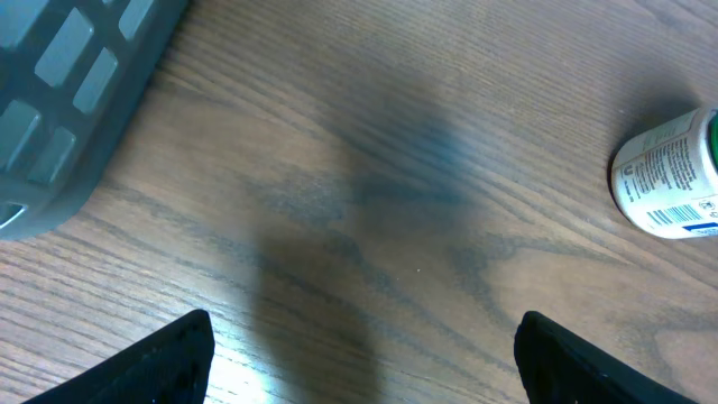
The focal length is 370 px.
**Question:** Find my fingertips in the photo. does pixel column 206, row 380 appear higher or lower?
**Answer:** Lower

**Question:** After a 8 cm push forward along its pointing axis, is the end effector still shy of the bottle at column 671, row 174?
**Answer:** Yes

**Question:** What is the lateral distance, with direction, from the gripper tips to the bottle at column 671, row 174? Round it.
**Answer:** 16 cm to the right

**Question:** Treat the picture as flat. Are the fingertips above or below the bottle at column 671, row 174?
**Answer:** Below

